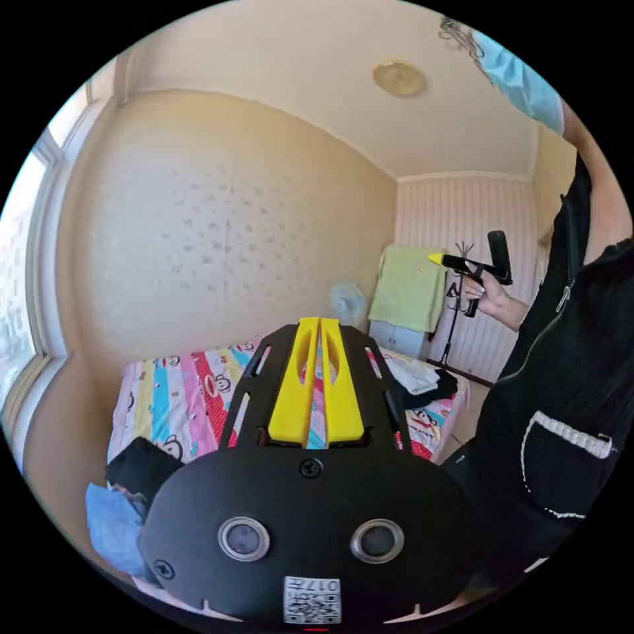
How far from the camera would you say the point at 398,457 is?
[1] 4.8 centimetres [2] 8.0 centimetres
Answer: 1
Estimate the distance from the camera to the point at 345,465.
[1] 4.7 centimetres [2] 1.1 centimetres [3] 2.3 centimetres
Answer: 1
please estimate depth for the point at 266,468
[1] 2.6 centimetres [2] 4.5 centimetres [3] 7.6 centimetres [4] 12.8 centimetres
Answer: 2
